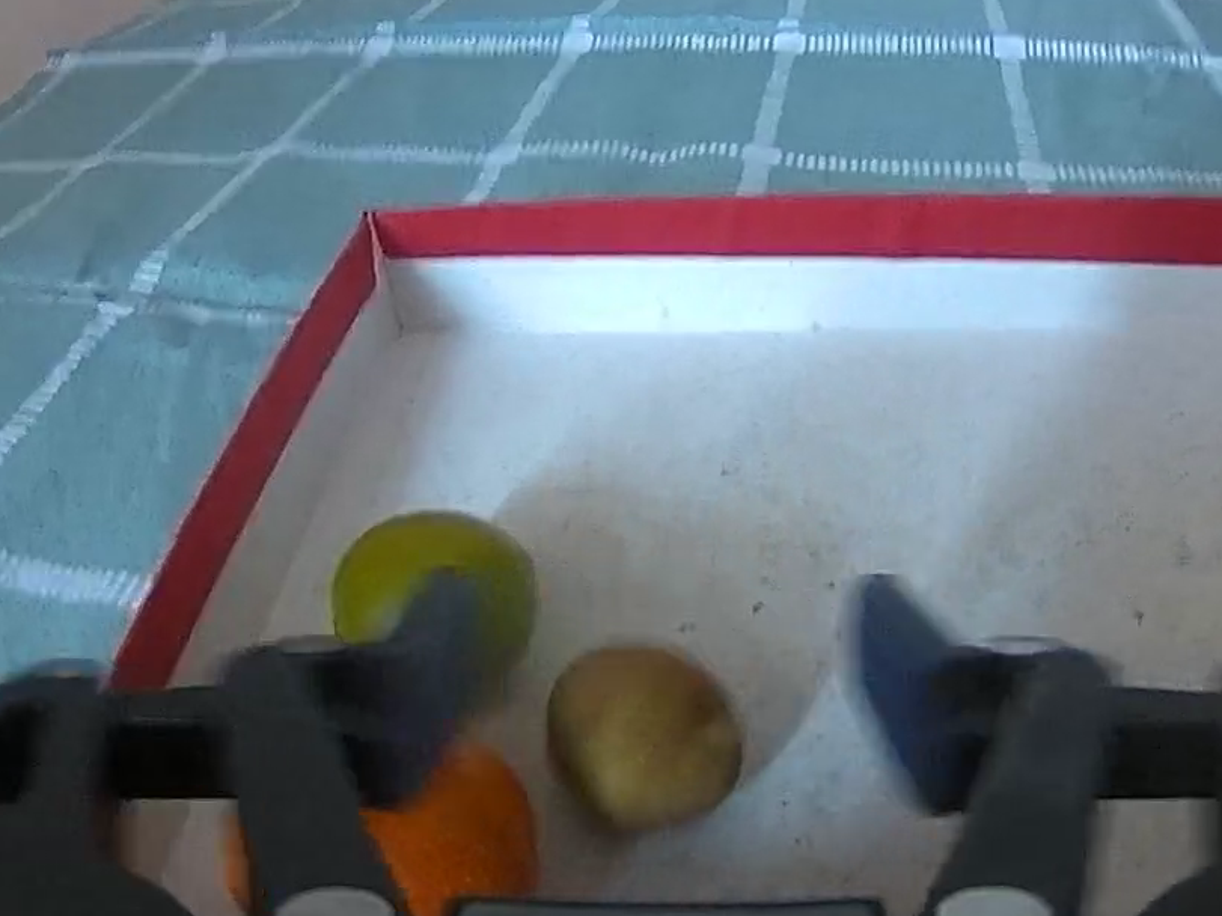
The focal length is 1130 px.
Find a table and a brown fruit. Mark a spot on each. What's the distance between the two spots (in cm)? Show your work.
Table: pixel (849, 94), depth ~ 41.2 cm
Brown fruit: pixel (645, 734), depth ~ 15.7 cm
Offset across the image ~ 16.3 cm
Depth offset = 41.2 - 15.7 = 25.5 cm
Distance = sqrt(offset across the image**2 + depth offset**2) = sqrt(16.3**2 + 25.5**2) = 30.3 cm
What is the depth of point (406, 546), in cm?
17.9
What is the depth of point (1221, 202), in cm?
25.8
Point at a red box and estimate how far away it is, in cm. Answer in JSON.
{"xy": [924, 232], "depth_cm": 26.7}
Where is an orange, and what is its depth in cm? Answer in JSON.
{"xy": [464, 824], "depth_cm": 13.5}
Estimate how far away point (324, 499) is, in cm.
23.6
